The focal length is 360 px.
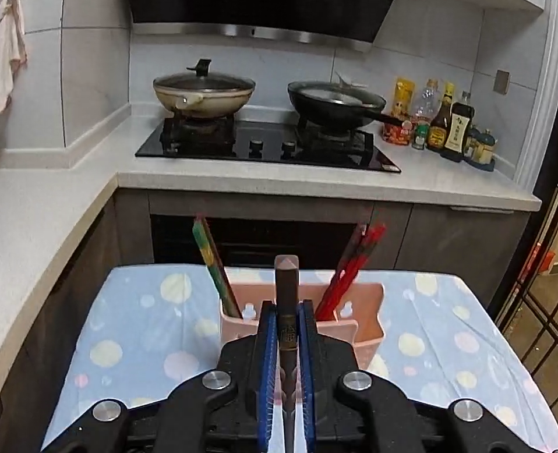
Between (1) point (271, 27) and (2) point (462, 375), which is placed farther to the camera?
(1) point (271, 27)

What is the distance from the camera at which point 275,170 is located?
2.978 feet

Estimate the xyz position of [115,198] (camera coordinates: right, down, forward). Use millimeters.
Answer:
(-415, -68, 844)

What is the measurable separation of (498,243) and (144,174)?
3.697ft

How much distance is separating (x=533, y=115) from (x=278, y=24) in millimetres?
960

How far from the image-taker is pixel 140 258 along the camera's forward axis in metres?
0.952

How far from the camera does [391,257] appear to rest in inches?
40.80

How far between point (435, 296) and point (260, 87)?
40.00 inches

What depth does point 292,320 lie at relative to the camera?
0.115 meters

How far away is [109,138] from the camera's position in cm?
101.2

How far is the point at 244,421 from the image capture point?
69 mm

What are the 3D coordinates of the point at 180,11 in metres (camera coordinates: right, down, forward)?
(-0.342, -0.734, 1.042)

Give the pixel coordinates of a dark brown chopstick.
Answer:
[286,305]

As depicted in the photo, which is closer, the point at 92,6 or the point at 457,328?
the point at 457,328

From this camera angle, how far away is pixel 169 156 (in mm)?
913

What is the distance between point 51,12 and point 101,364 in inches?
29.74

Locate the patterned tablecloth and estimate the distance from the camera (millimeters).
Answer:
[147, 335], 467 millimeters

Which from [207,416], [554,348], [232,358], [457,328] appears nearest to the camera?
[207,416]

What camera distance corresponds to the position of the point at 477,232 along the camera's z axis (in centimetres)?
102.9
